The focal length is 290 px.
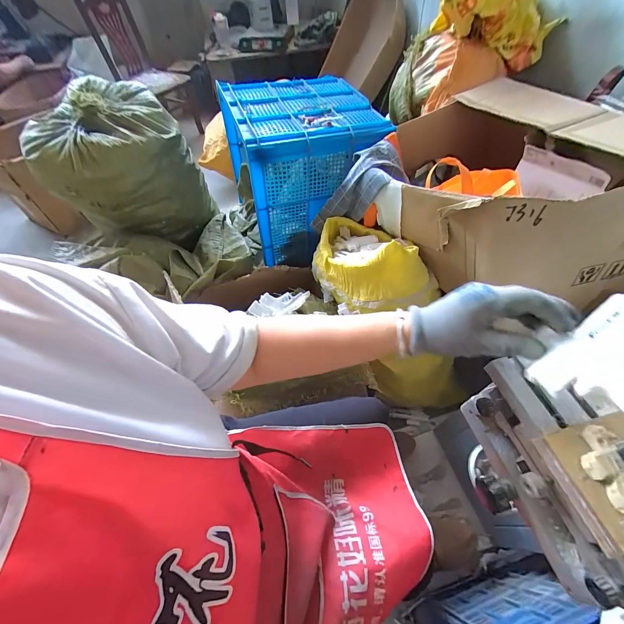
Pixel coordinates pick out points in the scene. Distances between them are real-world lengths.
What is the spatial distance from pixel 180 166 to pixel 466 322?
1170 mm

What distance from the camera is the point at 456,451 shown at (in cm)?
89.4

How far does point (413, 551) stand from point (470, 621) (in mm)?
302

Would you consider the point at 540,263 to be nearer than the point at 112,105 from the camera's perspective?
Yes

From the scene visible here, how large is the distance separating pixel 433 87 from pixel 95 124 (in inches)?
42.13

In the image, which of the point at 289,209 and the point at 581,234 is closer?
the point at 581,234

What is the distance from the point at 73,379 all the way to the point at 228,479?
0.456 feet

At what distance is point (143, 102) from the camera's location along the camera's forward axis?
96.7cm

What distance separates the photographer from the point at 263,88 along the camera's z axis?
1.091m

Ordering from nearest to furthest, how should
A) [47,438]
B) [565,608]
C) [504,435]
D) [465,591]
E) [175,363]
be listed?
1. [47,438]
2. [175,363]
3. [504,435]
4. [565,608]
5. [465,591]

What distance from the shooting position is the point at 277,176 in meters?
0.942

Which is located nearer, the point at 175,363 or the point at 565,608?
the point at 175,363

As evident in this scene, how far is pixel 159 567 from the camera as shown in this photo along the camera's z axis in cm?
18.9

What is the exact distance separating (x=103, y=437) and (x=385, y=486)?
1.871 ft

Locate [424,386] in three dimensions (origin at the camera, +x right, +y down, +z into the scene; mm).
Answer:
(383, 252, 991)

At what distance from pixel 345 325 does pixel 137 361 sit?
21.4 centimetres

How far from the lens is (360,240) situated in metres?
0.924

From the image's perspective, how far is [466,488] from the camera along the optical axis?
87.4cm

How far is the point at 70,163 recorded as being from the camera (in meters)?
0.903

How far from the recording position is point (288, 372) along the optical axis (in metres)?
0.366

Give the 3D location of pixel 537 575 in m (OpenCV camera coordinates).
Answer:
(0.526, 0.614, 0.680)

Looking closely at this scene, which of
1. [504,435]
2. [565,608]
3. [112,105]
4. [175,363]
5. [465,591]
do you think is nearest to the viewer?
[175,363]

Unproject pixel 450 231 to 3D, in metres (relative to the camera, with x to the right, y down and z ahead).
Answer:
(0.340, -0.198, 0.717)
